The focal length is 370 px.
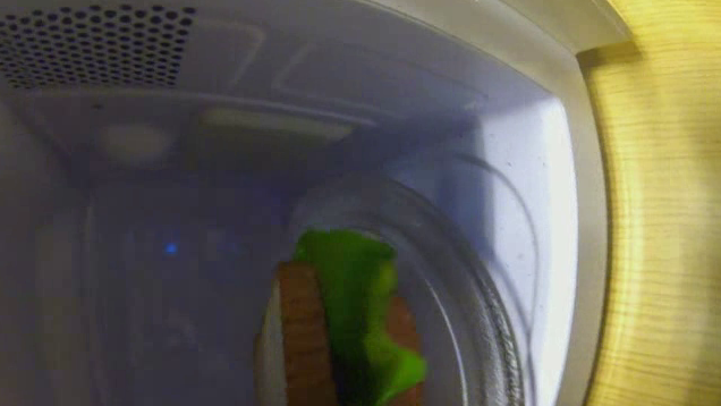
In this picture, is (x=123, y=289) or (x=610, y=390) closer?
(x=610, y=390)

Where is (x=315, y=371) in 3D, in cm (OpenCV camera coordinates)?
(-1.3, 5.5, 9.5)

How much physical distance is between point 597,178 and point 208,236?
0.886ft

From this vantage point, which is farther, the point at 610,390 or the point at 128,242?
the point at 128,242

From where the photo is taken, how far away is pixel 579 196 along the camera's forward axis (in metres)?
0.109

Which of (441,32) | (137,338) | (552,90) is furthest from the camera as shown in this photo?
(137,338)

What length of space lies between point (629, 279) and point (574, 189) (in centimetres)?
6.0

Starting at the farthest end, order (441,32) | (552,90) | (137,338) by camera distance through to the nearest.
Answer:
(137,338)
(552,90)
(441,32)

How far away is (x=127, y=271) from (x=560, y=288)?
289 millimetres

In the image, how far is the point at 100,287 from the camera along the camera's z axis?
22.8 cm

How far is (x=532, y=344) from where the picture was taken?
114mm

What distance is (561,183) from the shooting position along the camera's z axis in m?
0.112

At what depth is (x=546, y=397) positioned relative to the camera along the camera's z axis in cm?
10.4

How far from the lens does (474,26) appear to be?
0.274 ft

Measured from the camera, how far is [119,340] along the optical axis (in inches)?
8.90

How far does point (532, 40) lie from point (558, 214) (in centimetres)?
6.8

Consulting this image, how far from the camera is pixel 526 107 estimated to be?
120mm

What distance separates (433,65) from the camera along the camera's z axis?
100mm

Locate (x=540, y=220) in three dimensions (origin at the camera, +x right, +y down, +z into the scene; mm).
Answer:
(64, 4, 119)

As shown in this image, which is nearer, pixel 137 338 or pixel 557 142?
pixel 557 142

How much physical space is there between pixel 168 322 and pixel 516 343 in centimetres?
25.8

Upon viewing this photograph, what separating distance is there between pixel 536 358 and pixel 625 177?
96 mm

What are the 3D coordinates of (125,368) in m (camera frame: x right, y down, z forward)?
(-0.194, 0.144, 0.222)
